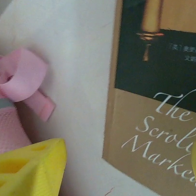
What 3D move, in the hand's own frame, puts the fingertips on the brown-and-black book @ (190, 61)? (in centimetres) -> right by 3.4, up by 3.5 and forward by 3.0
